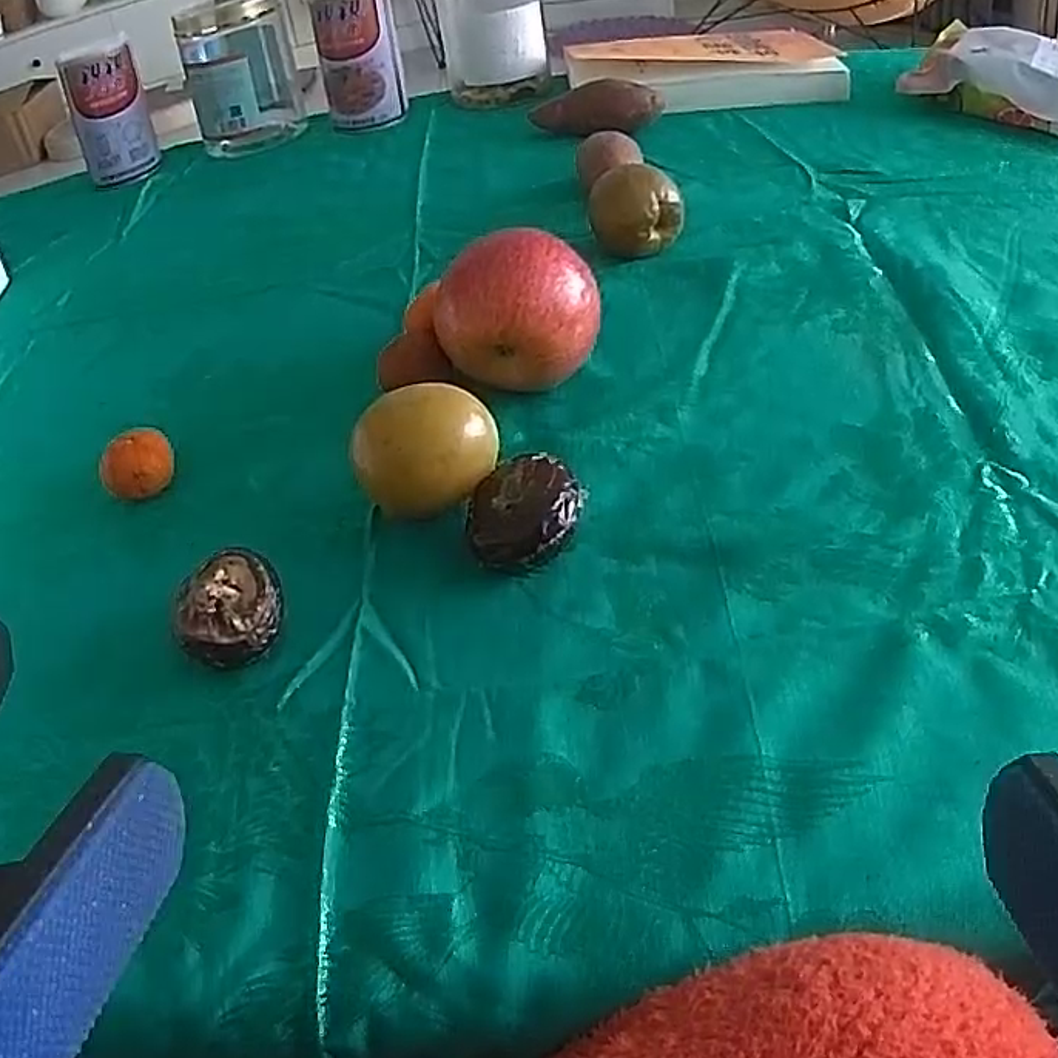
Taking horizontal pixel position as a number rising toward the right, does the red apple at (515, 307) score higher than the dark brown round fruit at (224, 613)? Yes
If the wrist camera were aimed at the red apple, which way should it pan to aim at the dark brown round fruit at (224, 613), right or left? Left
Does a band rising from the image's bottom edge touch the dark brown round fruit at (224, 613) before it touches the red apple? Yes
